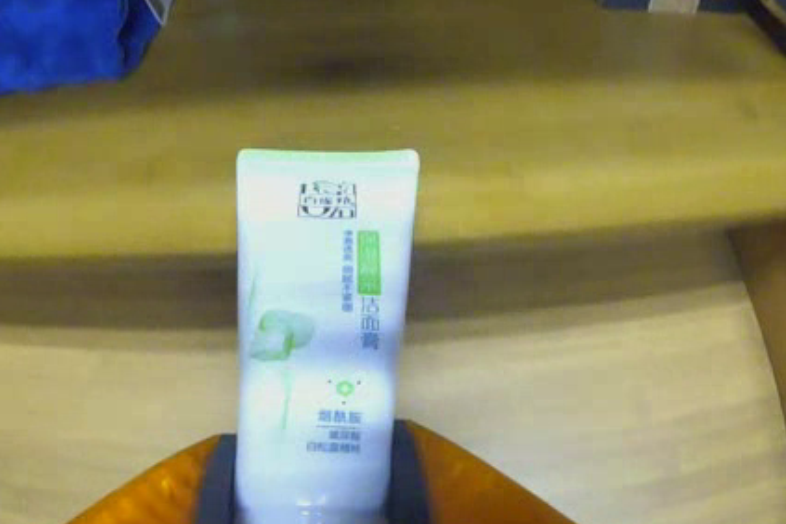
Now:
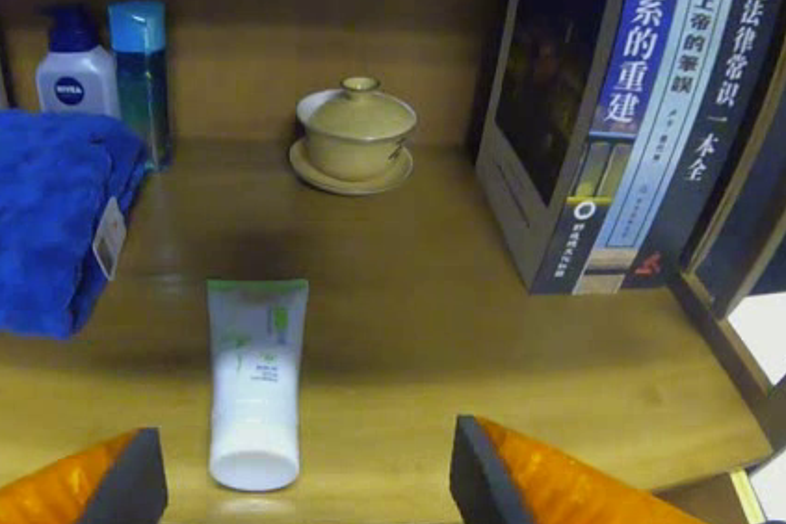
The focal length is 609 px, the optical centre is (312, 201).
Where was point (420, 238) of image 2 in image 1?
out of view
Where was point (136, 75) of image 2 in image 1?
out of view
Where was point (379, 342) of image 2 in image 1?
[453, 55]
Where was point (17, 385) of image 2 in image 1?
[74, 135]
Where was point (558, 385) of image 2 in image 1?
[648, 93]
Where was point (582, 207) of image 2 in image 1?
out of view
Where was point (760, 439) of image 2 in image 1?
out of view
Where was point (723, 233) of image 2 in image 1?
out of view
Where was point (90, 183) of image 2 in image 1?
out of view
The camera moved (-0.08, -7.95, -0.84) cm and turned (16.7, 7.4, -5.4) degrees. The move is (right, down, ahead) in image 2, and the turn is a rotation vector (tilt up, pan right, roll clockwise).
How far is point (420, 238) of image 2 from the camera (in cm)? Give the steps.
In image 1: out of view, so can't triangulate
Estimated depth: about 41.6 cm
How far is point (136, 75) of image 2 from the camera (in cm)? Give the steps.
In image 1: out of view, so can't triangulate
Estimated depth: about 42.5 cm
